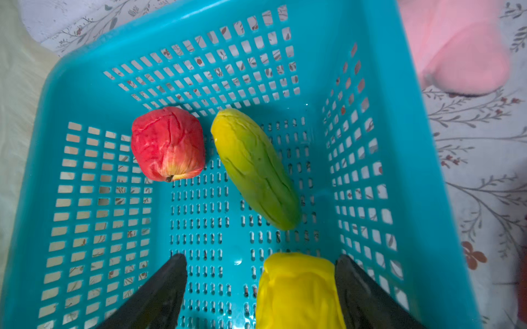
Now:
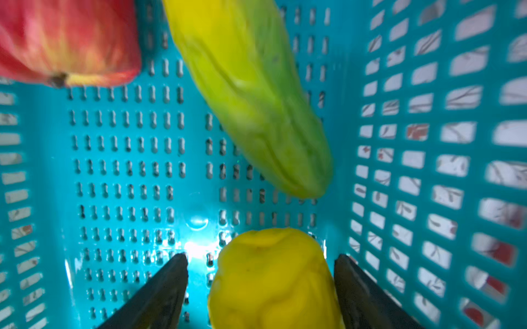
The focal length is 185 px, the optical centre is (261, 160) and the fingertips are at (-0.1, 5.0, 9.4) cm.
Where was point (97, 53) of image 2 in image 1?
[184, 164]
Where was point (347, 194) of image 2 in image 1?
[336, 229]
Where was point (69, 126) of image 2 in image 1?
[171, 201]
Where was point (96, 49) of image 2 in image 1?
[184, 163]
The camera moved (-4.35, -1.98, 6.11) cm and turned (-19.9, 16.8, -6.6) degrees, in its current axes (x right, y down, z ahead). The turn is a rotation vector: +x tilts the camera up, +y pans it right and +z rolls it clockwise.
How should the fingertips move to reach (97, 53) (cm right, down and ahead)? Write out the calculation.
Same point in image 1: (184, 164)
Lens distortion: small, but non-square pixels can throw off triangulation
Depth by eye ≈ 7.8 cm
Right of the camera ≈ -7.0 cm
Down from the camera ≈ -4.2 cm
From the fingertips = (right, down, depth) - fingertips = (-7.0, -4.2, 7.8) - (-0.1, 5.0, 9.4) = (-6.9, -9.2, -1.6) cm
Between the fingers? no
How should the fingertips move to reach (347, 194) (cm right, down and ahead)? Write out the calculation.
Same point in image 1: (336, 229)
Lens distortion: small
With the camera's turn undone = (336, 229) rotated by (19.9, -16.8, 6.6) degrees = (271, 164)
Parallax in x = 271 - 347 = -76 px
Pixels from centre = 271 - 261 = 10 px
Depth = (focal length · move right - pixels from centre · move ahead) / parallax = (185 · (-4.35) - 10 · 6.11) / (-76) = (-804.75 - 61.1) / (-76) = -865.85 / (-76) = 11.4 cm
Right of the camera = (x - centre x) · depth / focal length = (347 - 261) · 11.4 / 185 = 5.3 cm
Down from the camera = (y - centre y) · depth / focal length = (194 - 160) · 11.4 / 185 = 2.1 cm
From the fingertips = (right, down, depth) - fingertips = (5.3, 2.1, 11.4) - (-0.1, 5.0, 9.4) = (5.4, -2.9, 2.0) cm
Between the fingers? no
